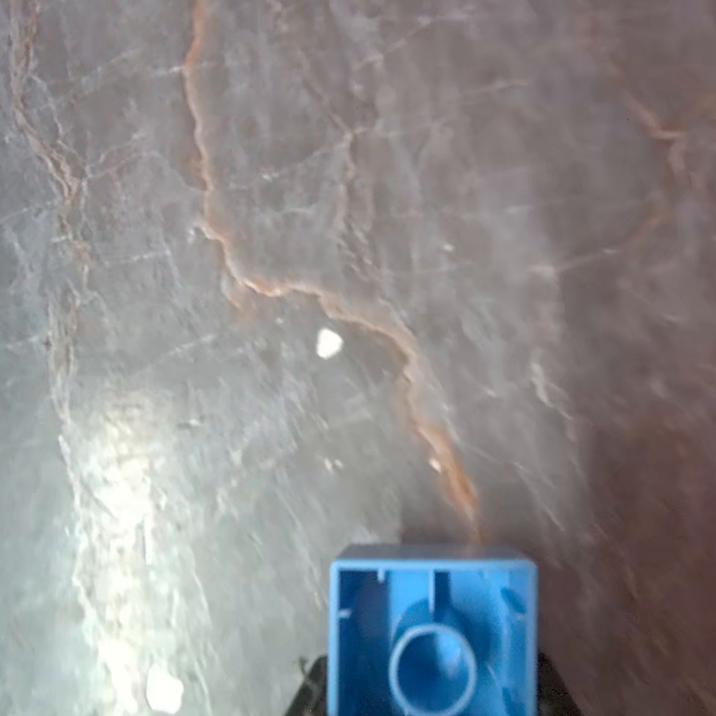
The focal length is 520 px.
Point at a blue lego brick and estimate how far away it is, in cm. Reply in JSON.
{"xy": [456, 691], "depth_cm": 7.7}
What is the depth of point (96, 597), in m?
0.114
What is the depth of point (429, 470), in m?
0.124
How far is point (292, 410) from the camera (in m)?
0.124
